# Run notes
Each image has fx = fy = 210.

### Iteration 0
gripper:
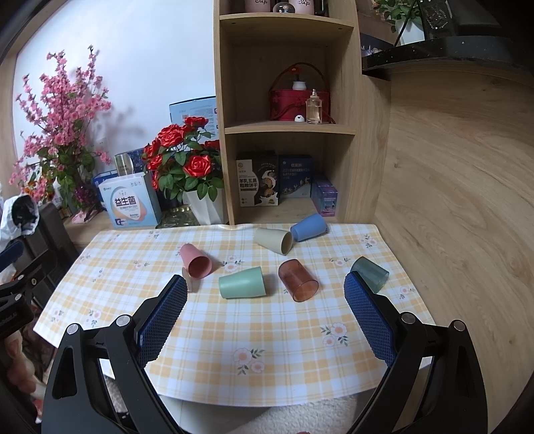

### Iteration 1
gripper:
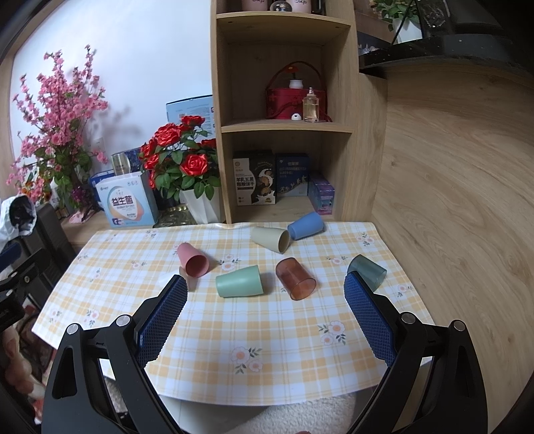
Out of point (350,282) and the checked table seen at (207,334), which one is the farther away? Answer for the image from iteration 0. the checked table seen at (207,334)

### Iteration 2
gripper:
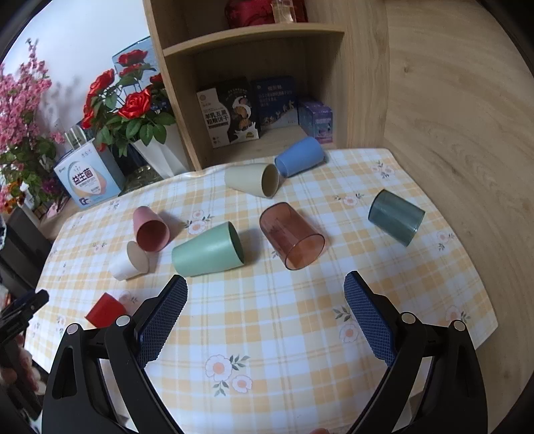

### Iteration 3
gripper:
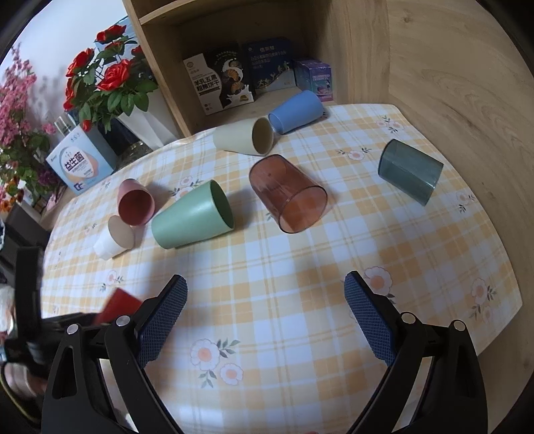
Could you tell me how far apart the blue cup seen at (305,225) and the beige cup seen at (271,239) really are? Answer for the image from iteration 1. ~13.3 cm

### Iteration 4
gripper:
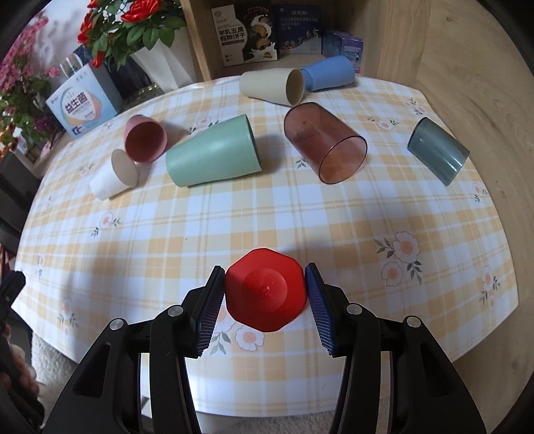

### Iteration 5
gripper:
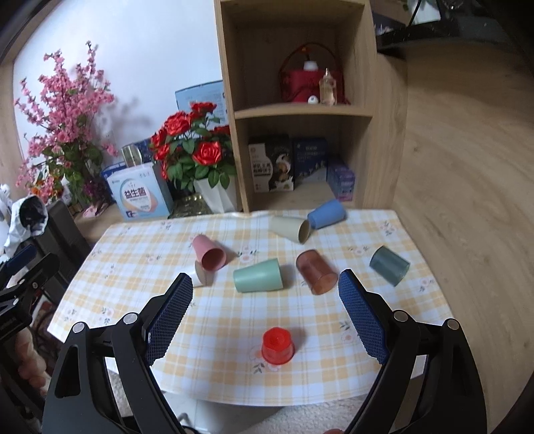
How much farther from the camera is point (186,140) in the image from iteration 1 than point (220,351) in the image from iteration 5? 18.9 cm
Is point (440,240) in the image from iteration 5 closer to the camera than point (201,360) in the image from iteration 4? no
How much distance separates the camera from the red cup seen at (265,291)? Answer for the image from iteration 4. ~10.5 cm
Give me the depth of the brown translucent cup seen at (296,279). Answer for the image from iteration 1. ~45.0 cm
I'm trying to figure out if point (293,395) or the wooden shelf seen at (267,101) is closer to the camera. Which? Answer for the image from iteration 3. point (293,395)
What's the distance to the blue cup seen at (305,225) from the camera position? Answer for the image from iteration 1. ~65.7 cm
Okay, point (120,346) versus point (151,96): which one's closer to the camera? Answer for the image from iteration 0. point (120,346)
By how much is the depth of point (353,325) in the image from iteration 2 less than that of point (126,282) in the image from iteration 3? 3.7 cm
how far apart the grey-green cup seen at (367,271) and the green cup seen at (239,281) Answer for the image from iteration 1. ~31.6 cm
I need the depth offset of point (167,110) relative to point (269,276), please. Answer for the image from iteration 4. ~26.5 cm
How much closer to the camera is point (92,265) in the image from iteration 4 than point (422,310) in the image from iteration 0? 16.5 cm
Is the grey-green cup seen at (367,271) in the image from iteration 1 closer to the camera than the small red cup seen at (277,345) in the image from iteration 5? no
